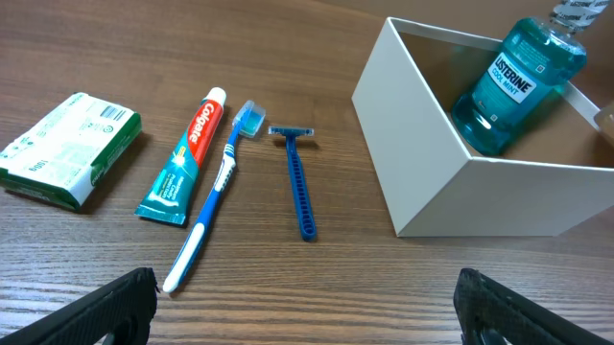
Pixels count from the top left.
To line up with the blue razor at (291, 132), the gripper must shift left.
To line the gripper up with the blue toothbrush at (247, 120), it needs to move 5.6 centimeters to the left.
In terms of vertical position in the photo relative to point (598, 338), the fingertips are further up.
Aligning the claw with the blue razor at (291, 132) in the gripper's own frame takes 1.6 centimeters to the left and 2.3 centimeters down.
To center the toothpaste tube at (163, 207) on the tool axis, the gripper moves 10.2 centimeters to the left and 4.7 centimeters down.
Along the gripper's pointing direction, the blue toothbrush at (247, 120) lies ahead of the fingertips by 21.5 centimeters.
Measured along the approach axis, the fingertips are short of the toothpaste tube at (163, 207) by 11.7 centimeters.
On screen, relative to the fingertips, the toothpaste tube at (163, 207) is higher.
